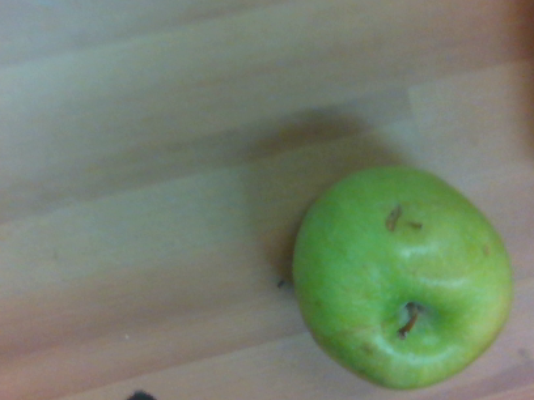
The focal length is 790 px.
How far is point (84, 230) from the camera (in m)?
0.28
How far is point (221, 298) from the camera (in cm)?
29.1
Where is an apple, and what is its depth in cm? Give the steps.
Position in the image: (403, 273)
Edge pixels: (325, 350), (472, 204)
Apparent span = sqrt((472 - 325)^2 + (350 - 204)^2) = 207 px
True span ≈ 6.4 cm
Depth = focal length * true span / apparent span = 790 * 6.4 / 207 = 24.4 cm
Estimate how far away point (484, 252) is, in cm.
23.6
